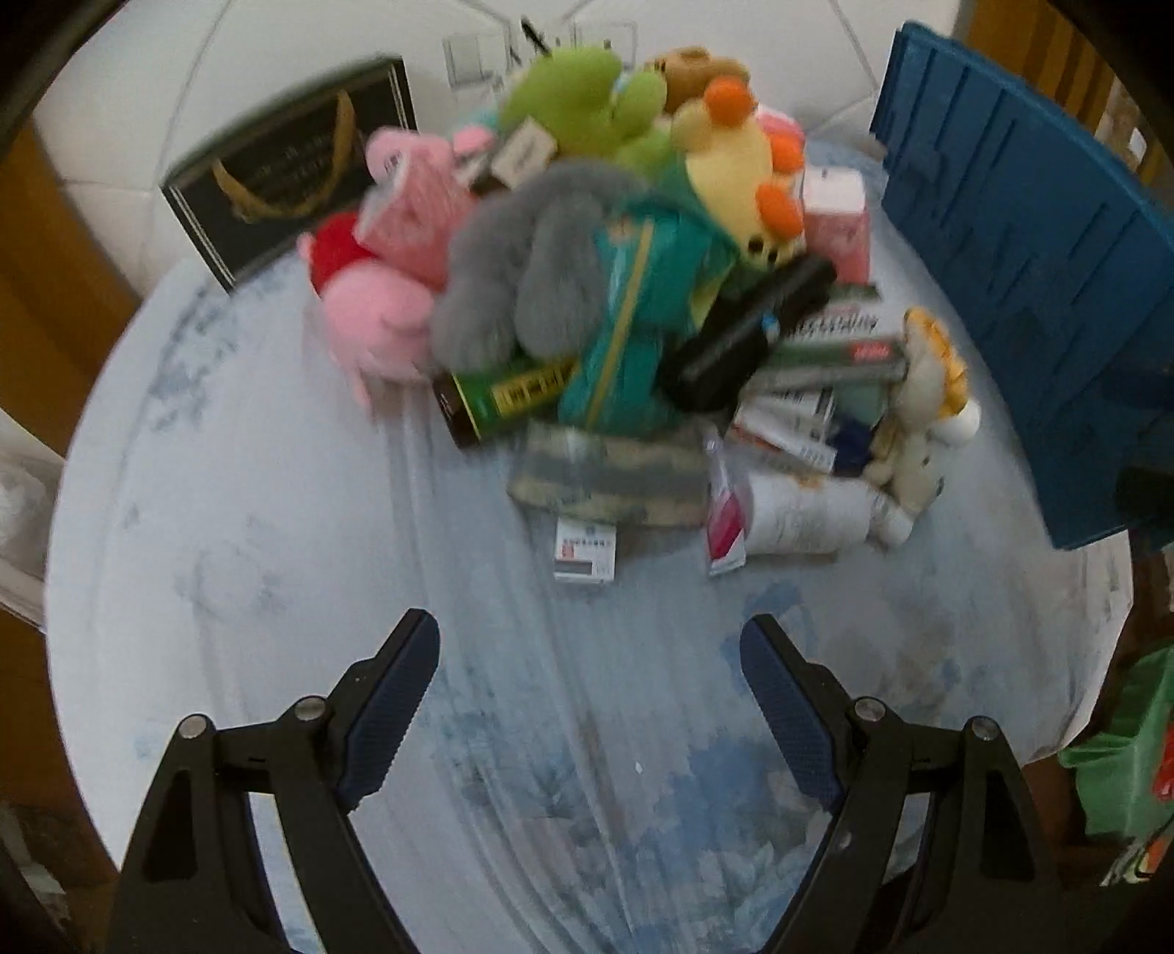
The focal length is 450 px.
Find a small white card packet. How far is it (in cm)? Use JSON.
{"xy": [585, 550], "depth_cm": 22.4}
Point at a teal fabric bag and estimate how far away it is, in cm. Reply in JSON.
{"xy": [631, 315], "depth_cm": 20.2}
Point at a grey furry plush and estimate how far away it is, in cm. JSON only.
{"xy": [513, 279], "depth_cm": 20.3}
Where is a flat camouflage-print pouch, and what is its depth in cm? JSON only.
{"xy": [609, 470], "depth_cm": 21.5}
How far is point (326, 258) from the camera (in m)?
0.253
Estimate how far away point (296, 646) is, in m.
0.228
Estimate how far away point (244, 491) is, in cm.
26.6
